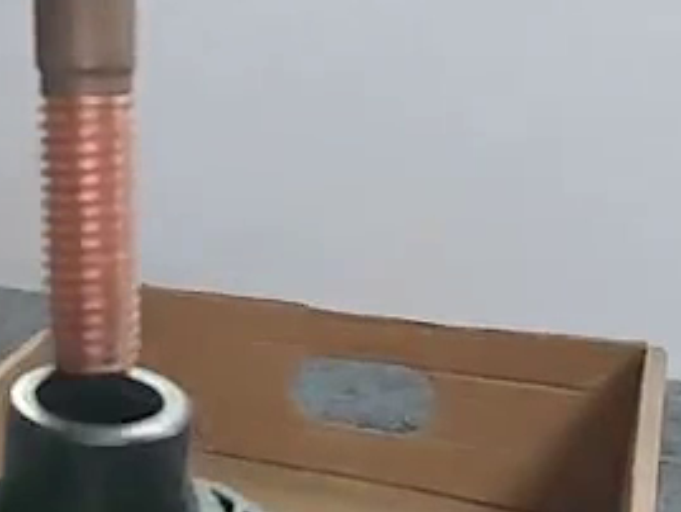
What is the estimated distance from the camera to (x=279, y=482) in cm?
40.1

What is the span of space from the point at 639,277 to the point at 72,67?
1.345ft

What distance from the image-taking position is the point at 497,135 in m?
0.48

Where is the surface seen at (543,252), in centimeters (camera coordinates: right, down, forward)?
(8.4, -0.1, 49.0)

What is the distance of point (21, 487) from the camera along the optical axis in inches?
4.26

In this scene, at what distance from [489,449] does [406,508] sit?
0.03 m

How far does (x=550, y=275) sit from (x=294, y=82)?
0.14 meters

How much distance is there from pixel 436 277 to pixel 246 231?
8.9 centimetres

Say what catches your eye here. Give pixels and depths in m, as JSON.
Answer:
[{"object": "box", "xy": [507, 427], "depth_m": 0.385}]

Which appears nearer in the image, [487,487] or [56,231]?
[56,231]

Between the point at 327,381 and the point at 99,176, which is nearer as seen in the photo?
the point at 99,176

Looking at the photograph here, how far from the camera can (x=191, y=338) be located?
0.41 metres

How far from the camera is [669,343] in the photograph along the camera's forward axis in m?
0.49

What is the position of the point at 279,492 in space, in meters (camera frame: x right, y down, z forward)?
(-0.021, 0.083, 0.395)

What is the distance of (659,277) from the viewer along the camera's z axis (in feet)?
1.57

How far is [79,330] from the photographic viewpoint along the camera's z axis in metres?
0.11

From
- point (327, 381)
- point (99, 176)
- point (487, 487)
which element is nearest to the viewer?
point (99, 176)

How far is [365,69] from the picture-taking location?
0.48 m
